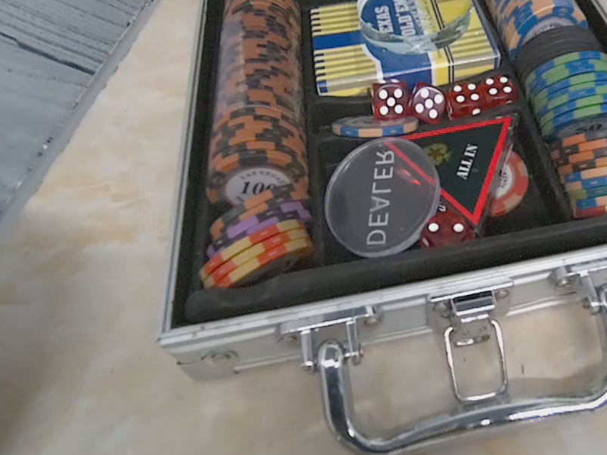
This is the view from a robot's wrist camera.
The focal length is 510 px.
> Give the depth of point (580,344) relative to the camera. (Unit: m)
Point (580,344) sits about 0.169 m away.
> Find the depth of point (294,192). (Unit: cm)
The camera is 18.8 cm from point (294,192).
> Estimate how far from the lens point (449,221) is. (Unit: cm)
Around 18.8 cm.
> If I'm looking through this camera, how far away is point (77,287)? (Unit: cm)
The camera is 23.2 cm from point (77,287).
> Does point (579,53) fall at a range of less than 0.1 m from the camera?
No
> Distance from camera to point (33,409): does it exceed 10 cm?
Yes
